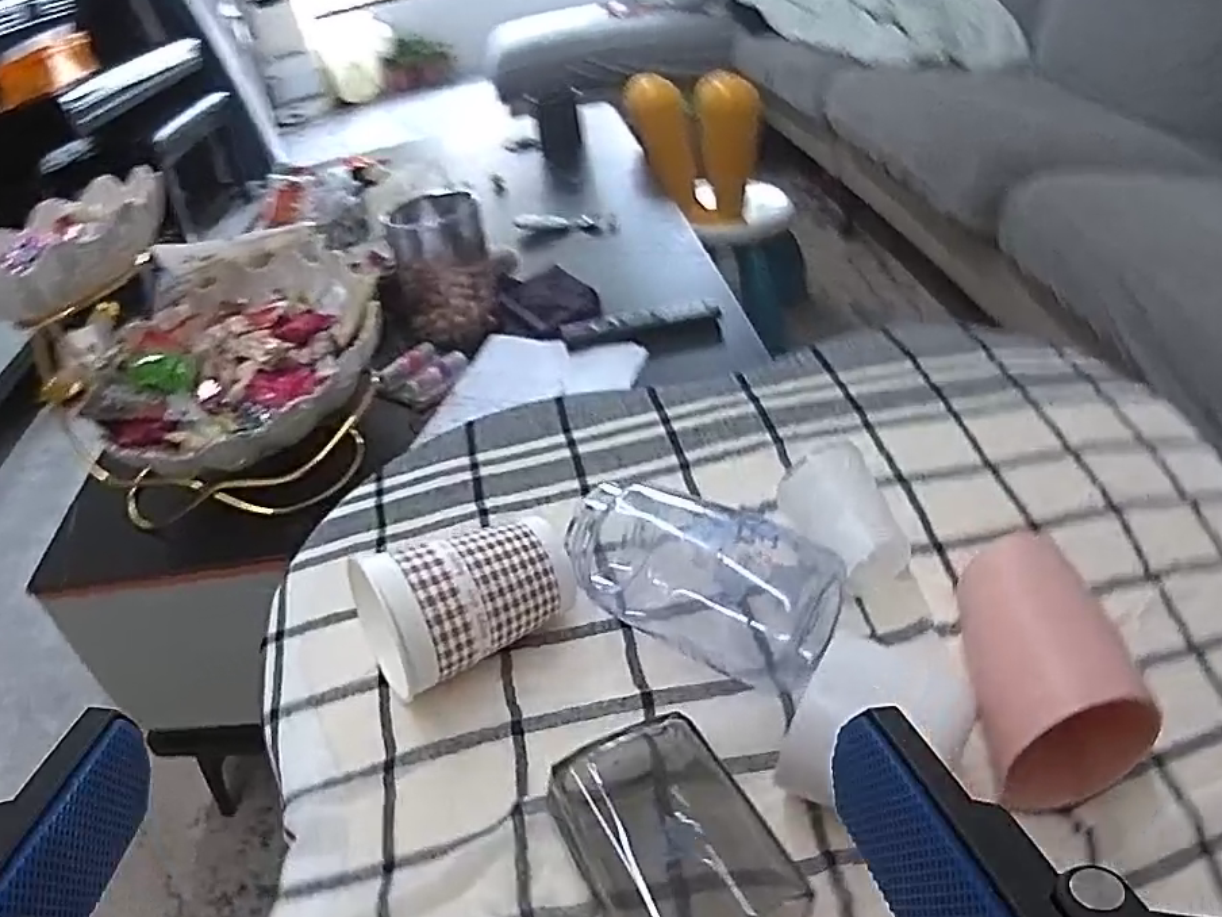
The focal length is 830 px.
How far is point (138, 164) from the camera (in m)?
2.316
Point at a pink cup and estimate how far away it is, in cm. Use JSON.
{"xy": [1048, 683], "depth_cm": 25.1}
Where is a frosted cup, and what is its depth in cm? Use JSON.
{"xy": [838, 507], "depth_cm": 38.1}
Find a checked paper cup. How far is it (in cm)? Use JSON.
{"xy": [460, 602], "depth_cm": 36.5}
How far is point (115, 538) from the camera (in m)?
0.703
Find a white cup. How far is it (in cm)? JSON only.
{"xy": [888, 675], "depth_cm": 27.6}
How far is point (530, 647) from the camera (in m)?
0.405
